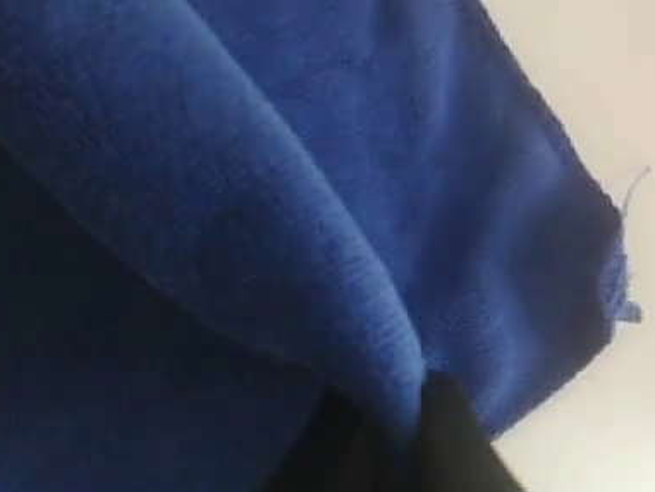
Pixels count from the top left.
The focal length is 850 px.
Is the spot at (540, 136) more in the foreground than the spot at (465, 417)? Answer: no
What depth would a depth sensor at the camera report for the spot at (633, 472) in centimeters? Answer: approx. 21.6 cm
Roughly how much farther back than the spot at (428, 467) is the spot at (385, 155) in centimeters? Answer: approx. 10.8 cm
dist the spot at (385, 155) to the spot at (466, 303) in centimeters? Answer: approx. 4.0 cm
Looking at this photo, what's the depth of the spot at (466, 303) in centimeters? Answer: approx. 19.9 cm
